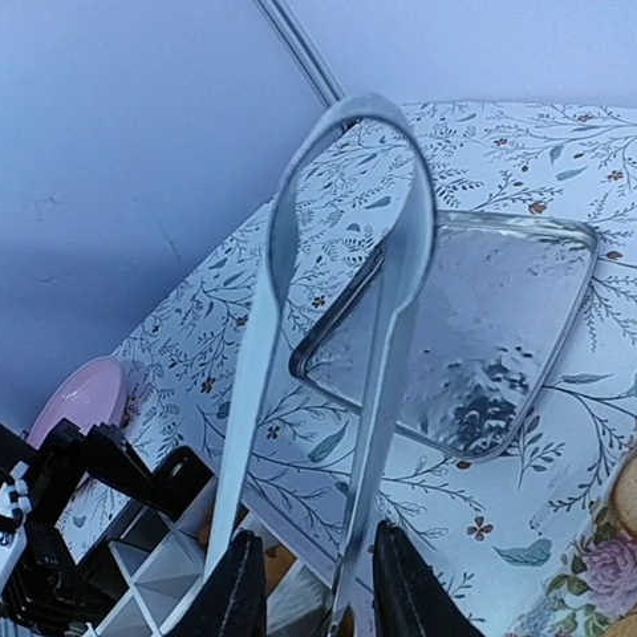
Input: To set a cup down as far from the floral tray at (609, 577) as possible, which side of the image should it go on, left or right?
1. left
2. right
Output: 1
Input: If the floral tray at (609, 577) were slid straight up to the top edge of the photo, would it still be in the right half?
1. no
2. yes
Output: 2
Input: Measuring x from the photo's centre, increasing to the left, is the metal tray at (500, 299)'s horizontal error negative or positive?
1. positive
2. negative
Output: 2
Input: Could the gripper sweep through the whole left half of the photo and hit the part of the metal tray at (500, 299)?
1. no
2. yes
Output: 1
